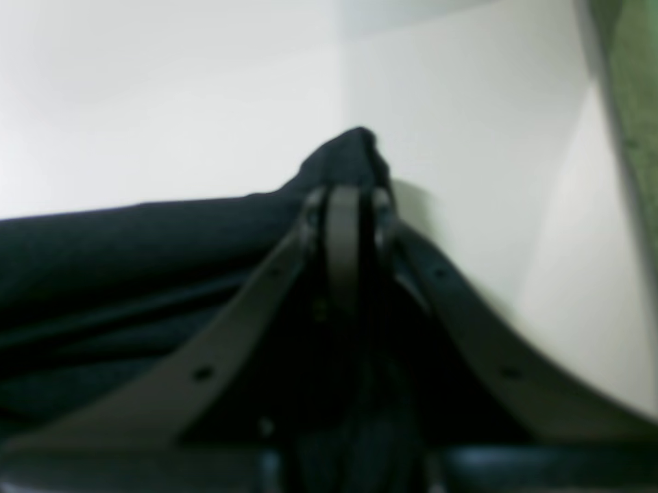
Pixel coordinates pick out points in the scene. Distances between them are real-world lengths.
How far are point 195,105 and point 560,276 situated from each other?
0.19 m

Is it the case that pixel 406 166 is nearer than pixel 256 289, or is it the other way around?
pixel 256 289

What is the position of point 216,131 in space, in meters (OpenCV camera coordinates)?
(-0.049, -0.051, 0.172)

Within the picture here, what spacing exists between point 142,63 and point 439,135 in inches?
5.55

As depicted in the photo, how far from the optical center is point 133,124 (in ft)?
0.55

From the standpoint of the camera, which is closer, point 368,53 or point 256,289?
point 256,289

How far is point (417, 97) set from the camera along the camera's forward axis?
187mm

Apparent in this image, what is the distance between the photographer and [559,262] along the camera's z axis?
0.574ft

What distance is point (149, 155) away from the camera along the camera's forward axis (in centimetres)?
16.6

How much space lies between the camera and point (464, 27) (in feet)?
0.66

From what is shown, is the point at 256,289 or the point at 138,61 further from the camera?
the point at 138,61

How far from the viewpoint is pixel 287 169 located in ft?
0.56

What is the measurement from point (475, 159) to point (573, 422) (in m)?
0.16

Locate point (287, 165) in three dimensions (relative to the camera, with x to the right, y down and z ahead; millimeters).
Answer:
(-18, -37, 171)

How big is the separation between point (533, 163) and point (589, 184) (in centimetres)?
3.3

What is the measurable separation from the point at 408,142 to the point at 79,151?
0.14 m

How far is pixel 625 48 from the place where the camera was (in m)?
0.21

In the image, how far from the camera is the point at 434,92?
0.19m

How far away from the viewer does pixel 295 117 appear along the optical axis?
0.18m

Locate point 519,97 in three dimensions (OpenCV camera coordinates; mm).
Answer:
(103, -80, 193)

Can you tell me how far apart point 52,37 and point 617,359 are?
29.7 centimetres
